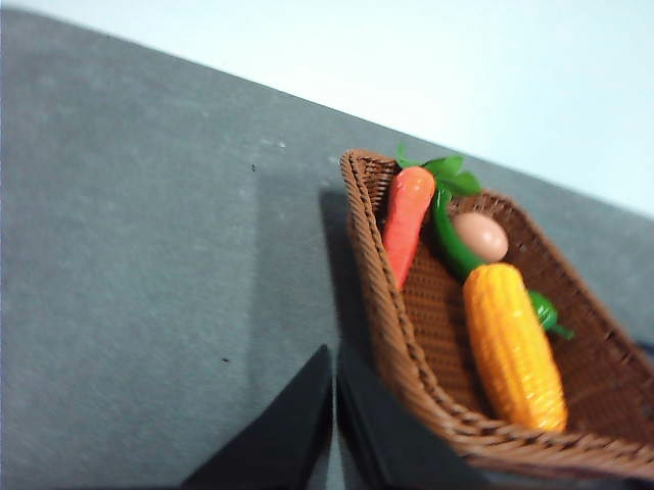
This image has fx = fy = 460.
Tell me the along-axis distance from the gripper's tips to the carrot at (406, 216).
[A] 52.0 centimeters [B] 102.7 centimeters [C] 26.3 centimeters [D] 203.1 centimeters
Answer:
C
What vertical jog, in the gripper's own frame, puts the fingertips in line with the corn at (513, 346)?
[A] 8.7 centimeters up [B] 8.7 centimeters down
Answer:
B
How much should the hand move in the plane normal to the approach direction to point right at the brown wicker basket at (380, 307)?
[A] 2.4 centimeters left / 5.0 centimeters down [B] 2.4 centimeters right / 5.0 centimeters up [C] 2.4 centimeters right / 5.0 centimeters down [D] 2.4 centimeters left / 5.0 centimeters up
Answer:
C
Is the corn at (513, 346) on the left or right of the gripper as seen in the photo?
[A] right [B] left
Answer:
A
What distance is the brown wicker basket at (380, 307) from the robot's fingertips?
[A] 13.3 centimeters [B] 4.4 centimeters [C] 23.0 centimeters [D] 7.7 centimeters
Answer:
A
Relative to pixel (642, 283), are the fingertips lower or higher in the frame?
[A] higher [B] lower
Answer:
B
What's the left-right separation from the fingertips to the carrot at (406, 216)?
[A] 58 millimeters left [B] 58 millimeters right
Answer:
B
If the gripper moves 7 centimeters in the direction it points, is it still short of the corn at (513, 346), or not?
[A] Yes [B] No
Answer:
A
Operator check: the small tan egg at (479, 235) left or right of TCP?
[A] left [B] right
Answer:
B
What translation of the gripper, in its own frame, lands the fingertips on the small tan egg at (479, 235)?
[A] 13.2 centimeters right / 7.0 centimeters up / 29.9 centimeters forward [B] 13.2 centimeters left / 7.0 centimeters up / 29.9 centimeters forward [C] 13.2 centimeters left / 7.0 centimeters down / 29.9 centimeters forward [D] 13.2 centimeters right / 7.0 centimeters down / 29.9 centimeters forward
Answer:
D
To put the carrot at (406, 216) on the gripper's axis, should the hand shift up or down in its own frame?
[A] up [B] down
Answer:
B
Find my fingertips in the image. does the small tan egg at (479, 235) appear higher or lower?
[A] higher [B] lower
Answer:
A
